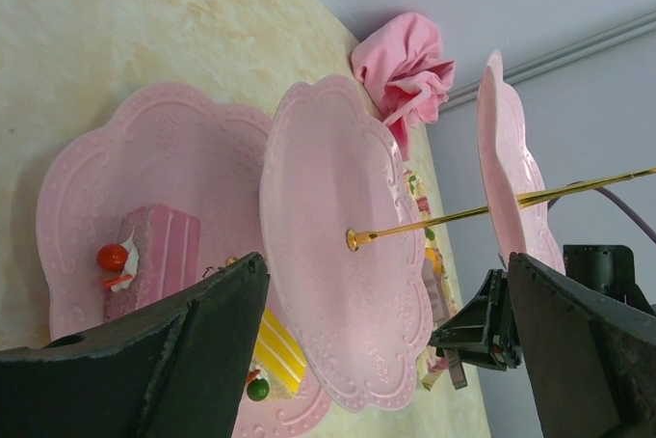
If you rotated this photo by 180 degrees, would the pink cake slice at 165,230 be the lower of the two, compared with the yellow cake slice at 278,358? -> Yes
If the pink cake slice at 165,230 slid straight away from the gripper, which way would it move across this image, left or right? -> Left
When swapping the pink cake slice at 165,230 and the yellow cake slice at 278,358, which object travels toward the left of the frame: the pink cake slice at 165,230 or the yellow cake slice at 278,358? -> The yellow cake slice
